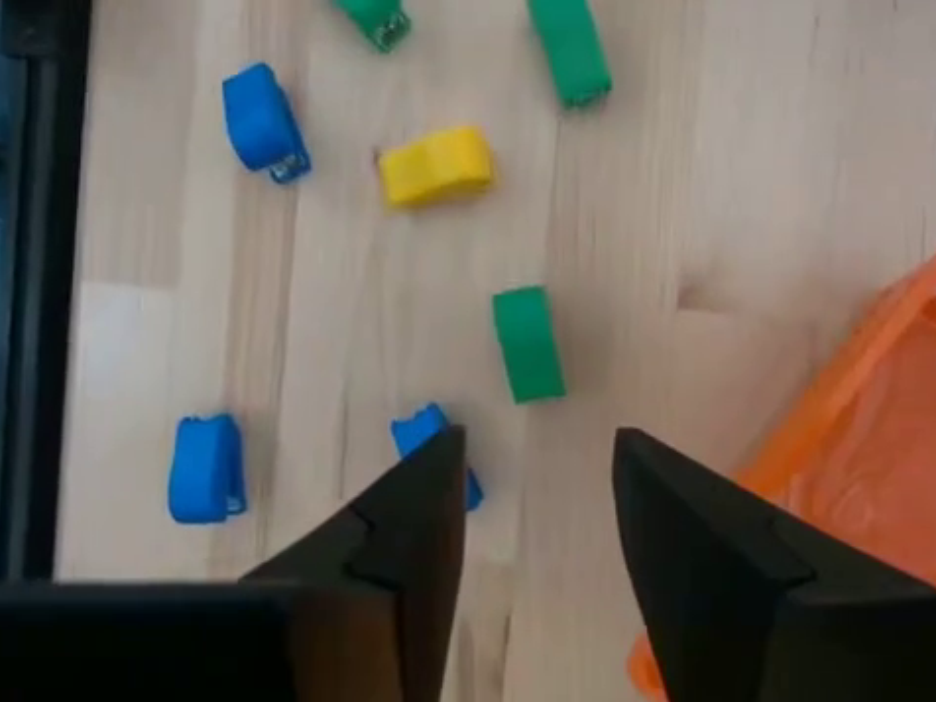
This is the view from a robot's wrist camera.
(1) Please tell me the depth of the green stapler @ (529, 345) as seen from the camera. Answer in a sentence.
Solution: The camera sees the green stapler @ (529, 345) at a depth of 20.4 cm.
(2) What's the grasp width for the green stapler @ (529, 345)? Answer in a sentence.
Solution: The physical width of the green stapler @ (529, 345) comes out to 1.7 cm.
